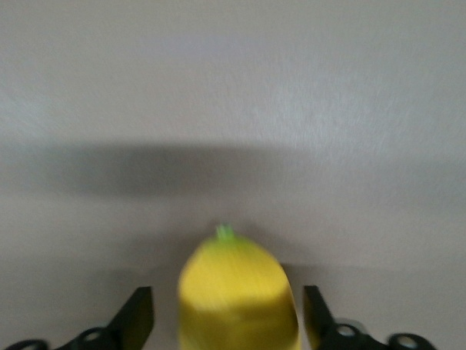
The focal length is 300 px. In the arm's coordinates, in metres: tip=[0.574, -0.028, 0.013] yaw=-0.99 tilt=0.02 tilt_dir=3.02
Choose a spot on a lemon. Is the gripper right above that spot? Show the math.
Lemon: at (237, 307)
Going straight down, the gripper lands at: (228, 294)
Offset right in the picture ≈ 0.007 m
Offset up in the picture ≈ 0.014 m, after correcting for the viewing angle (in raw pixels, the point is below the landing spot)
Picture right, in the arm's axes = (cos(yaw), sin(yaw)) = (cos(-0.99), sin(-0.99)) = (0.549, -0.836)
Picture up, in the arm's axes = (-sin(yaw), cos(yaw)) = (0.836, 0.549)
Move = offset right × picture right + offset up × picture up = 0.007 × (0.549, -0.836) + 0.014 × (0.836, 0.549) = (0.016, 0.002) m
Goal = tip + move = (0.574, -0.028) + (0.016, 0.002) = (0.590, -0.026) m
Distance to move = √(0.016² + 0.002²) = 0.016 m
Lined up (within 0.02 m)? 0.016 < 0.02, so yes
